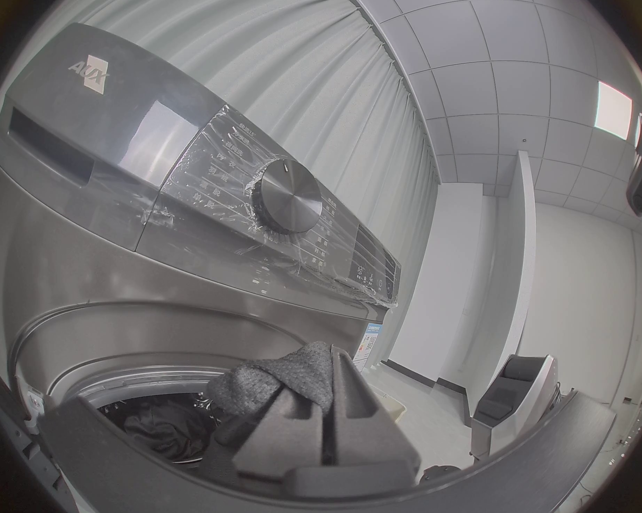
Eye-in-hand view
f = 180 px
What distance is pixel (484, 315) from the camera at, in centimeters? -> 177.0
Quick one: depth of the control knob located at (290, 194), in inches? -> 5.2
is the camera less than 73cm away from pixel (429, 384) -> Nope.
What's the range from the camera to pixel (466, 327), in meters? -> 1.857
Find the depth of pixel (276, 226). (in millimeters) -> 129
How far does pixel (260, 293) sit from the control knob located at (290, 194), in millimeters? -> 83
